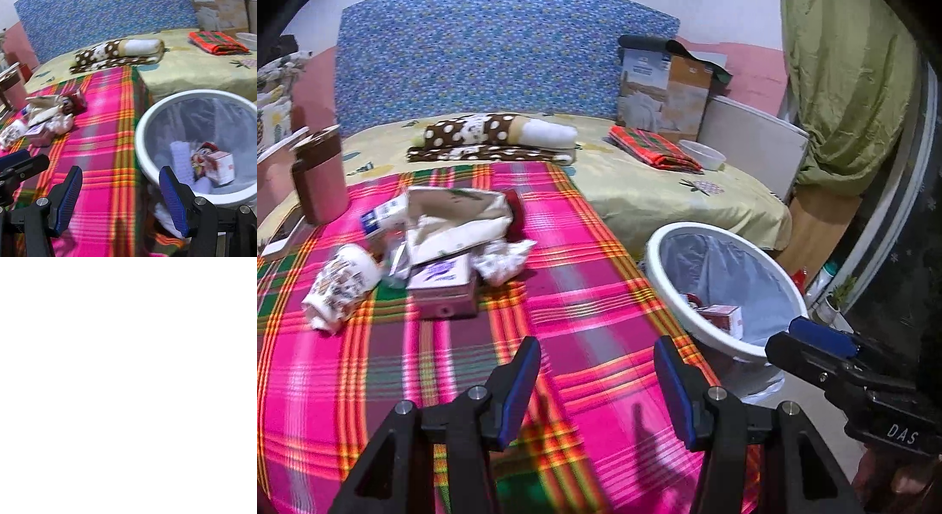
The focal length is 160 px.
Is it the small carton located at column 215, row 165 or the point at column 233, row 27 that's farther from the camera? the point at column 233, row 27
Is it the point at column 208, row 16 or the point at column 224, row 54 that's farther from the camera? the point at column 208, row 16
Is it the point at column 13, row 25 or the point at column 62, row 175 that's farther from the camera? the point at column 13, row 25
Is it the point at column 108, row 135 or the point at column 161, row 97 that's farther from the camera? the point at column 161, row 97
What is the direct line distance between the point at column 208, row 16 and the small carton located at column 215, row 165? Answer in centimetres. approximately 119.6 cm
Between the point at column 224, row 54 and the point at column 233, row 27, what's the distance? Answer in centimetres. approximately 49.6 cm
